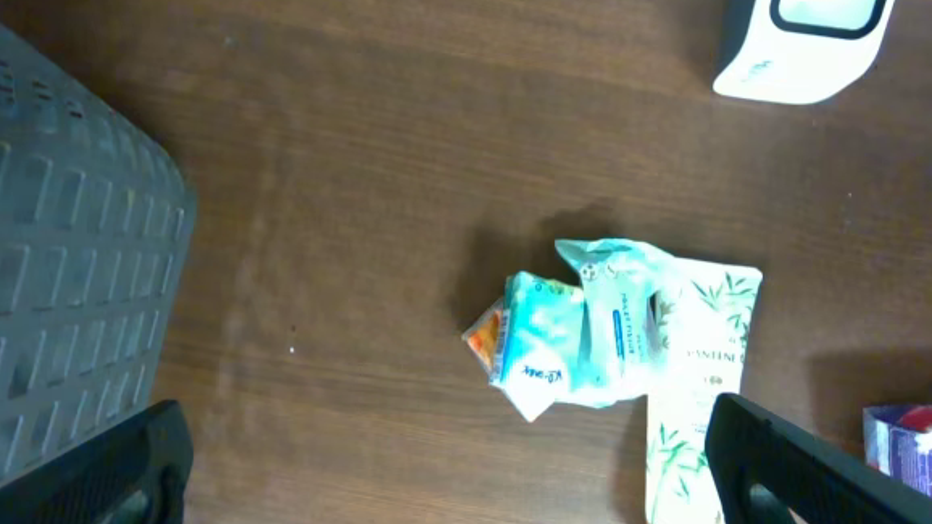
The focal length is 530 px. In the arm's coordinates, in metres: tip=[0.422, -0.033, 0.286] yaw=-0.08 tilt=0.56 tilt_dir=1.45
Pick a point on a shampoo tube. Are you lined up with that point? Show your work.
Shampoo tube: at (703, 299)
Going straight down, the gripper lands at: (441, 329)
Offset right in the picture: about 0.186 m
Offset up in the picture: about 0.023 m
Picture right, in the arm's axes = (cos(yaw), sin(yaw)) = (cos(-0.08), sin(-0.08)) = (0.997, -0.080)
Picture up, in the arm's axes = (-sin(yaw), cos(yaw)) = (0.080, 0.997)
Move = offset right * picture right + offset up * picture up = 0.186 * (0.997, -0.080) + 0.023 * (0.080, 0.997) = (0.187, 0.008) m
New position = tip + move = (0.422, -0.033) + (0.187, 0.008) = (0.609, -0.025) m
Distance to move = sqrt(0.187^2 + 0.008^2) = 0.187 m
Lined up (within 0.02 m)? 0.187 >= 0.02, so no
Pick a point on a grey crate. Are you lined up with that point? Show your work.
Grey crate: at (66, 205)
Going straight down, the gripper lands at: (441, 329)
Offset right in the picture: about -0.166 m
Offset up in the picture: about 0.062 m
Picture right, in the arm's axes = (cos(yaw), sin(yaw)) = (cos(-0.08), sin(-0.08)) = (0.997, -0.080)
Picture up, in the arm's axes = (-sin(yaw), cos(yaw)) = (0.080, 0.997)
Move = offset right * picture right + offset up * picture up = -0.166 * (0.997, -0.080) + 0.062 * (0.080, 0.997) = (-0.161, 0.075) m
New position = tip + move = (0.422, -0.033) + (-0.161, 0.075) = (0.261, 0.042) m
Distance to move = sqrt((-0.161)^2 + 0.075^2) = 0.178 m
Lined up (within 0.02 m)? 0.178 >= 0.02, so no
